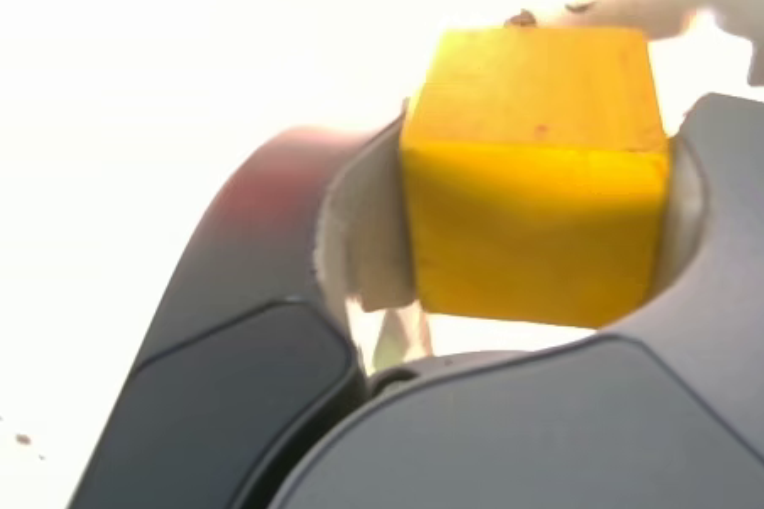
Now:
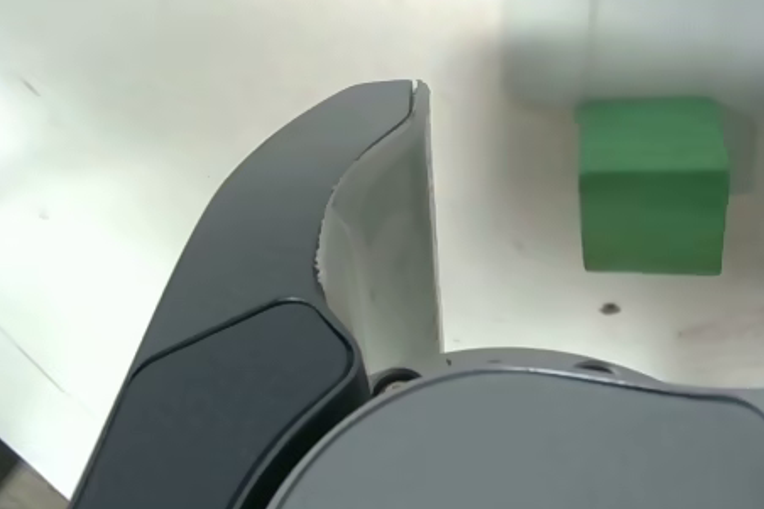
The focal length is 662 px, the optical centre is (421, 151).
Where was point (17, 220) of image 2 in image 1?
hidden
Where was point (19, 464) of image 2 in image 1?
out of view
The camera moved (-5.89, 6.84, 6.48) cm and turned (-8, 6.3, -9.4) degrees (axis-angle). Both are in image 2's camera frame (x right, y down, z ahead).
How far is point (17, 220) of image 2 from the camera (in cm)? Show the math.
In image 1: hidden, so can't triangulate
Depth ≈ 32.5 cm
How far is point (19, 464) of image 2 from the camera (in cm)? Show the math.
In image 1: out of view, so can't triangulate
Depth ≈ 55.0 cm
